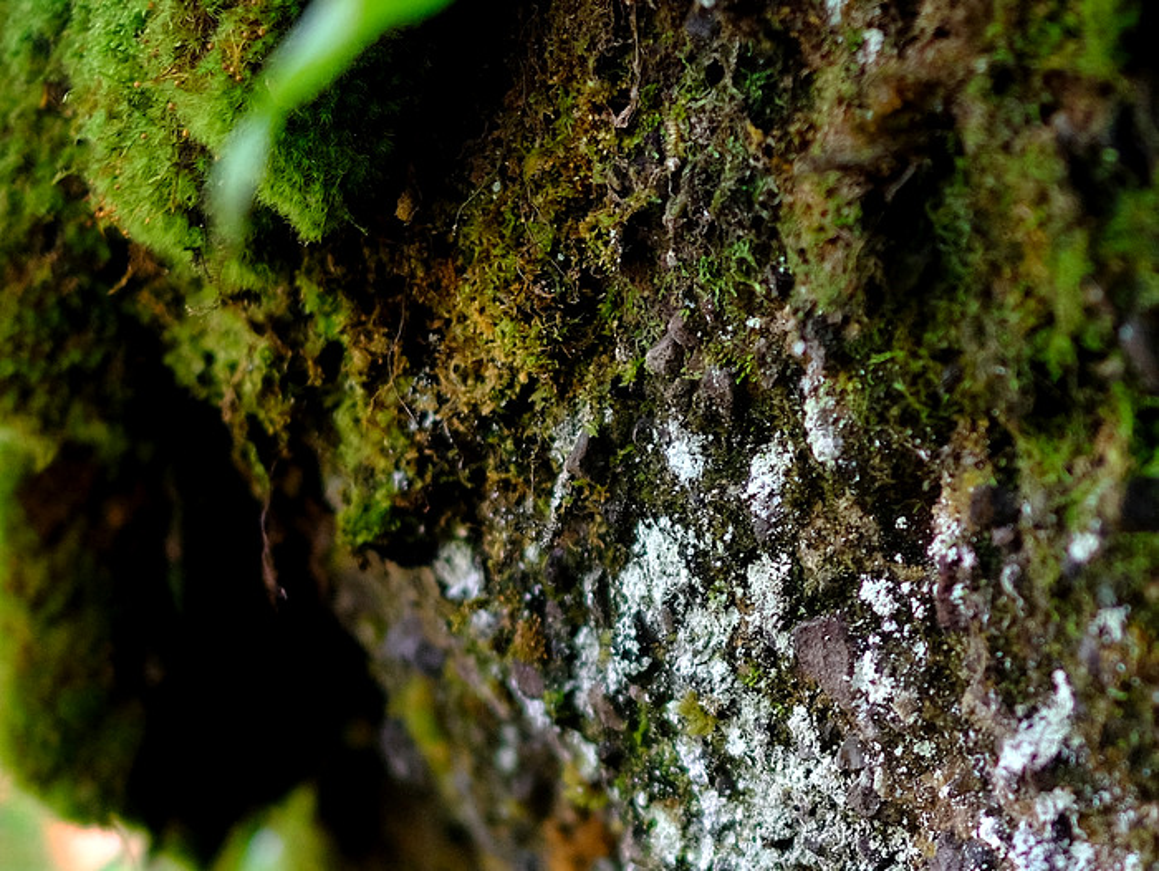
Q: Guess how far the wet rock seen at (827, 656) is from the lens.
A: 18.6 centimetres.
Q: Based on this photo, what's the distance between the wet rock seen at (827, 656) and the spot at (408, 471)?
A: 12.2 centimetres.
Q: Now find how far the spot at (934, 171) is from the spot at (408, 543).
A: 16.9 centimetres.
